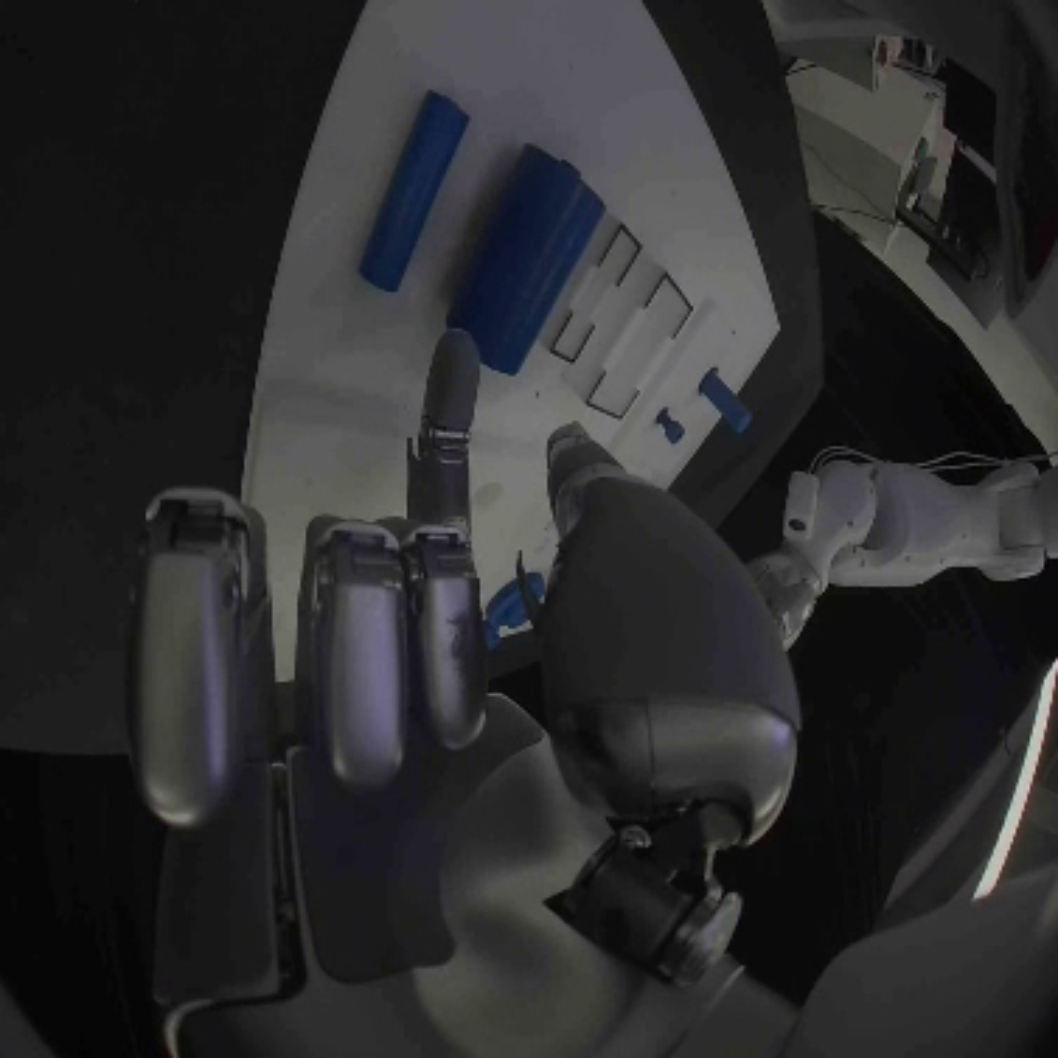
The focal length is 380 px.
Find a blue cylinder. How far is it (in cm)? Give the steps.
Pixel: (433, 138)
Opposite edges: (374, 285), (451, 98)
Size in pixels = sqrt((451 - 374)^2 + (285 - 98)^2) = 202 px
Actual size ≈ 5.2 cm
Depth = focal length * actual size / size in pixels = 380 * 5.2 / 202 = 9.8 cm
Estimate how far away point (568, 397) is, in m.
0.211
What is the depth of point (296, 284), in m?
0.113
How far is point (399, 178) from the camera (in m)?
0.098
